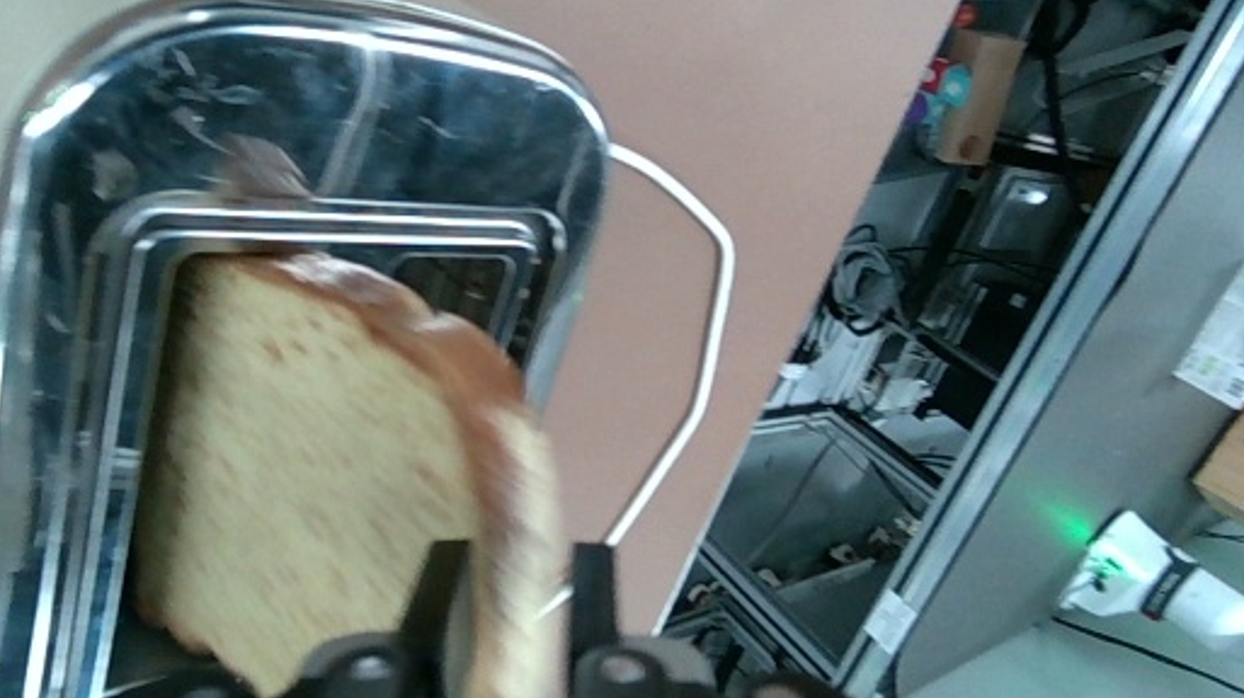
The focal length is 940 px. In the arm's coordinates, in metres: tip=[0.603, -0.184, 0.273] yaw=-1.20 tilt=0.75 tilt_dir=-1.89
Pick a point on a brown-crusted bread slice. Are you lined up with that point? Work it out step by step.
Brown-crusted bread slice: pixel (331, 485)
Going straight down, the gripper lands at: (528, 599)
Gap right in the image ≈ -0.016 m
Gap up in the image ≈ -0.002 m
Image right, in the arm's axes = (cos(yaw), sin(yaw)) = (cos(-1.20), sin(-1.20)) = (0.362, -0.932)
Image up, in the arm's axes = (-sin(yaw), cos(yaw)) = (0.932, 0.362)
Move = gap right · image right + gap up · image up = -0.016 · (0.362, -0.932) + (-0.002) · (0.932, 0.362) = (-0.008, 0.014) m
New position = tip + move = (0.603, -0.184) + (-0.008, 0.014) = (0.595, -0.170) m
Distance to move = √((-0.008)² + 0.014²) = 0.016 m
Lined up (within 0.02 m)? 0.016 < 0.02, so yes
